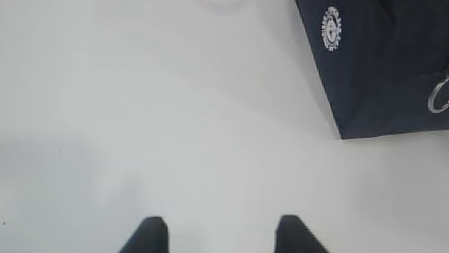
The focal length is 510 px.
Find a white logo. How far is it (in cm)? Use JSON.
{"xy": [330, 30], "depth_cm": 40.1}
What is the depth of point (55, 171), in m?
0.423
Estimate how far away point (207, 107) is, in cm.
45.1
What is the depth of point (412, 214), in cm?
37.5
